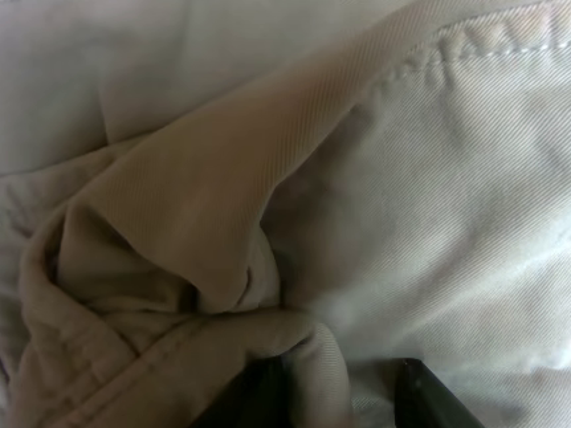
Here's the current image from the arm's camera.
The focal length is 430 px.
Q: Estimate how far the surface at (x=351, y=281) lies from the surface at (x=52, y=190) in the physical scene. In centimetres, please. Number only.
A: 7.2
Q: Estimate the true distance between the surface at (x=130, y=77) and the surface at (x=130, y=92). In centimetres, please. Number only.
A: 0.3
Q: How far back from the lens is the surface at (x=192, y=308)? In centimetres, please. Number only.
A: 9.9
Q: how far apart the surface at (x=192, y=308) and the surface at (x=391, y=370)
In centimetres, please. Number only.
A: 4.8
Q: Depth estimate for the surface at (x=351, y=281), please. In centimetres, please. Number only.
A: 9.7
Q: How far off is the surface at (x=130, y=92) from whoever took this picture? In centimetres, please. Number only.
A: 10.1
